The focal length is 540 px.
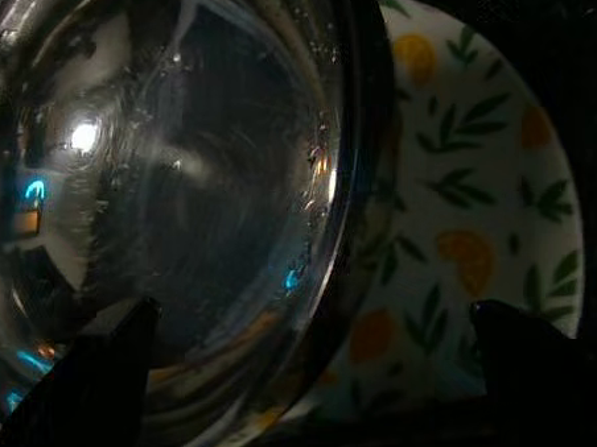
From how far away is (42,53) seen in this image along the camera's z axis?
181 millimetres

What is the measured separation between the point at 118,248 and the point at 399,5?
12.1cm

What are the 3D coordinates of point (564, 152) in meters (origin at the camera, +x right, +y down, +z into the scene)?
(0.074, -0.020, 0.157)

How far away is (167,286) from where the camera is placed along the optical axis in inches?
6.08

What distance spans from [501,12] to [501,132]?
4.1 centimetres

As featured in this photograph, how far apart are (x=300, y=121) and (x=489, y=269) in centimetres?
7.0

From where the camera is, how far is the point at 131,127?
0.548 feet

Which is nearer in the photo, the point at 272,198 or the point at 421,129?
the point at 272,198

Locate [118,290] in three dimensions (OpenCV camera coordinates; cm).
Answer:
(-5.6, 2.0, 16.2)

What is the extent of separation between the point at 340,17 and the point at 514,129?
0.075 meters

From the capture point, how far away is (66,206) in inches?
6.89

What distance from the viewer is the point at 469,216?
6.43 inches

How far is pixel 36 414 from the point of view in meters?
0.073

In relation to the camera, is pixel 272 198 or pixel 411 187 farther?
pixel 411 187

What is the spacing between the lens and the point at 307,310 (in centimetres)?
9.6

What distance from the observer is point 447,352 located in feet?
0.526

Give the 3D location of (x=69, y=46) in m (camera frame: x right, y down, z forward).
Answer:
(-0.076, -0.059, 0.178)

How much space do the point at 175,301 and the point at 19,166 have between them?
0.261ft

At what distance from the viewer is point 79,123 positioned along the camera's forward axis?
17.6 cm

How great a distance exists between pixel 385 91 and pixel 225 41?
2.43 inches
